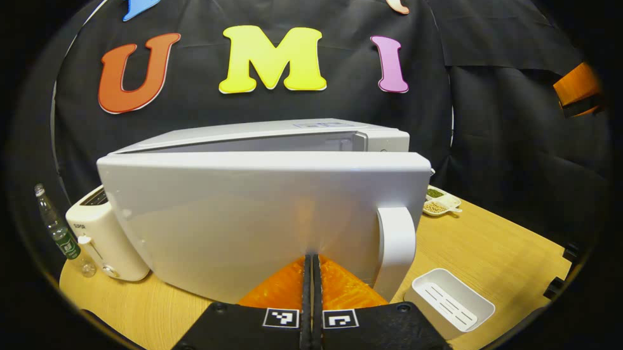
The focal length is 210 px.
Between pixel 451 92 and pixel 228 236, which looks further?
pixel 451 92

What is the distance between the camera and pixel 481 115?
25.49 inches

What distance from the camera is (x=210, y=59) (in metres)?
0.454

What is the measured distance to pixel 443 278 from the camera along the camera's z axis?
20.9 centimetres

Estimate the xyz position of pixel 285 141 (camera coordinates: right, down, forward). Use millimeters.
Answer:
(-28, -40, 210)

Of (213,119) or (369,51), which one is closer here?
(213,119)

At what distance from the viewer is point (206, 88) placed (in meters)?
0.478

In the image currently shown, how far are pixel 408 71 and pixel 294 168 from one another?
0.831 m

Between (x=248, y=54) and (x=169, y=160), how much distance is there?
21.86 inches

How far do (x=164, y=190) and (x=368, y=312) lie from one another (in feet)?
0.509

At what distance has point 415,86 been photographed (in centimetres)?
69.3

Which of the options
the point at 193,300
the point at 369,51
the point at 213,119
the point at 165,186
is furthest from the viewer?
the point at 369,51

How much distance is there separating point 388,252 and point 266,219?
0.273 feet

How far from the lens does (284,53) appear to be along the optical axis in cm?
53.0

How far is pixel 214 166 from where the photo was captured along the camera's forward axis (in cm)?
11.9

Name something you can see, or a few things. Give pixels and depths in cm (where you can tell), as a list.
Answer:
- white toaster (104, 239)
- curved handle (396, 248): 11.3 cm
- bottle (58, 232)

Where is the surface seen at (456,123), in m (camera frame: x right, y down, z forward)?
(0.683, -0.272, 0.748)

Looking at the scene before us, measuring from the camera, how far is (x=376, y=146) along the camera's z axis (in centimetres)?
22.3
